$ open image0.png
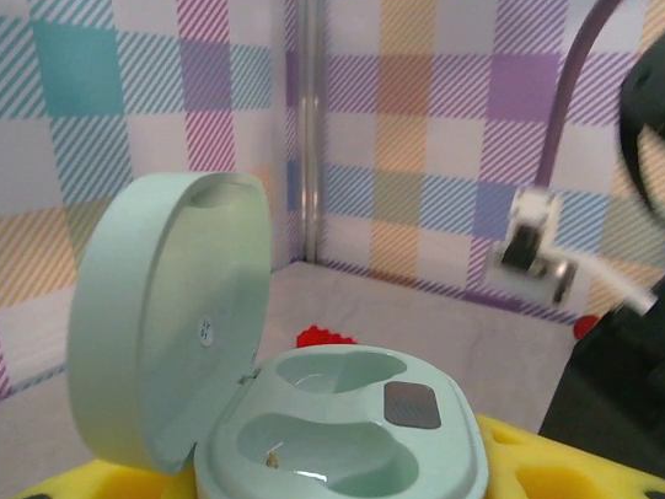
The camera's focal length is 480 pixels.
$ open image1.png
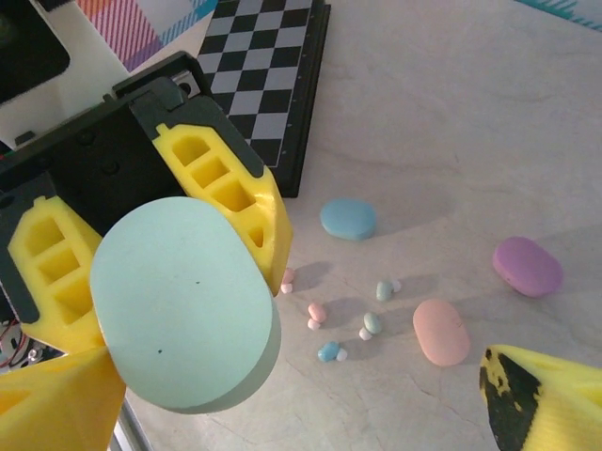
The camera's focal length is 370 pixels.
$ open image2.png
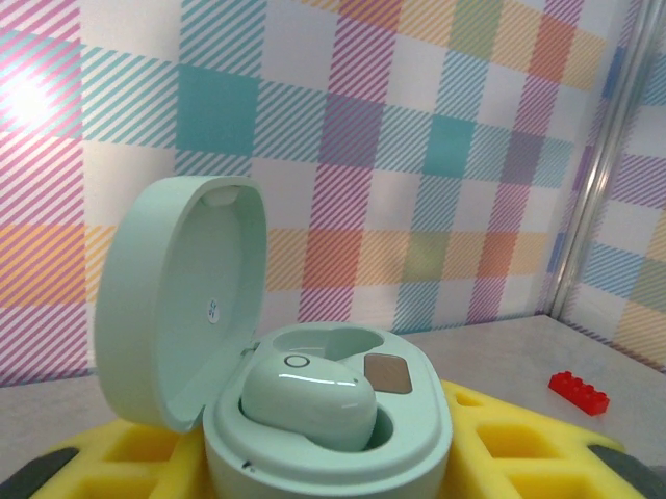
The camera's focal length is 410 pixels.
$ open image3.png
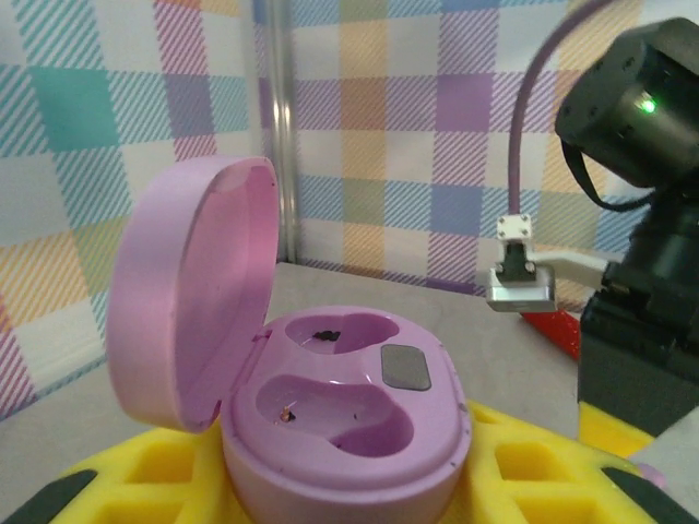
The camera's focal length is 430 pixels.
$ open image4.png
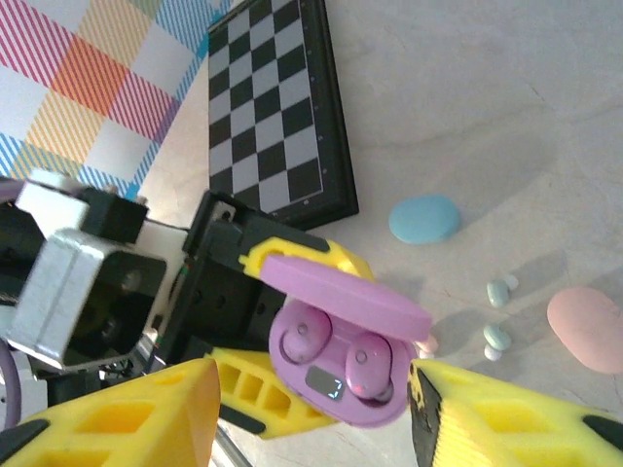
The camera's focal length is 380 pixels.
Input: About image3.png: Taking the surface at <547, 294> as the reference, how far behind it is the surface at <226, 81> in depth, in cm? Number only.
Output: 43.9
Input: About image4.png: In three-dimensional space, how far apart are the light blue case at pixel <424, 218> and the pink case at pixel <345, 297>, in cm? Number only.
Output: 24.2
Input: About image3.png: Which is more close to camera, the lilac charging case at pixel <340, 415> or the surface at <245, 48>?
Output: lilac charging case at pixel <340, 415>
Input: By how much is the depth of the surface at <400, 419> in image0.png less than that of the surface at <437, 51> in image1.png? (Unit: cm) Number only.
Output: 43.0
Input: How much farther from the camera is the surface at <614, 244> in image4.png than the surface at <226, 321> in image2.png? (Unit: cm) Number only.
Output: 18.2
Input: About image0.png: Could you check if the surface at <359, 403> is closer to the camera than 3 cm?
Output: No.
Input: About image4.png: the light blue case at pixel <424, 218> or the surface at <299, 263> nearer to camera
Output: surface at <299, 263>
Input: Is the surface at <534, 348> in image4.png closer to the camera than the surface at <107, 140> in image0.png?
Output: Yes.
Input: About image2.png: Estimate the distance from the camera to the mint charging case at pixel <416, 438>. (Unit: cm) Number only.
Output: 5.8
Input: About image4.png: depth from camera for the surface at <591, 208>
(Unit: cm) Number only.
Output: 28.8
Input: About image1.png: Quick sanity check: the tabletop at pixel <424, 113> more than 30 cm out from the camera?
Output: Yes.
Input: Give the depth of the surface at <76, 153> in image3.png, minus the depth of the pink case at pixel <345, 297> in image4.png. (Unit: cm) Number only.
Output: 38.6
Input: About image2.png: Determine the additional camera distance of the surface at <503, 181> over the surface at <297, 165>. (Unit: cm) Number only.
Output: 18.7
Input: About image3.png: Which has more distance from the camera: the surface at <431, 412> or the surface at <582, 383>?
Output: surface at <582, 383>
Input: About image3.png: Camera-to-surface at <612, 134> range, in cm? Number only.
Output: 21.6
